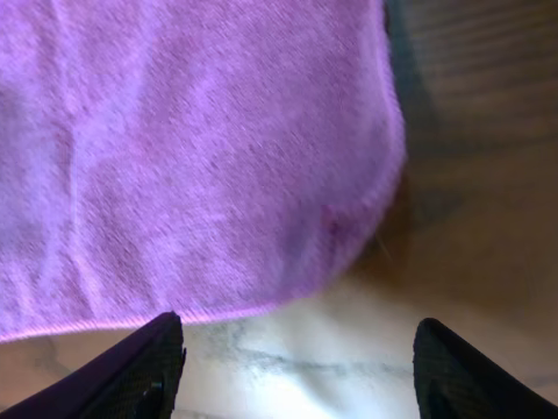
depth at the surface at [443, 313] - 12.8 cm.
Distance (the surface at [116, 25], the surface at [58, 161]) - 6.6 cm.
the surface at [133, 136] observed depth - 16.3 cm.
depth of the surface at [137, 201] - 16.2 cm.
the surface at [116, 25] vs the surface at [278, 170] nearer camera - The surface at [278, 170].
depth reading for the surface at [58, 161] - 17.5 cm.
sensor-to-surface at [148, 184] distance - 16.0 cm.
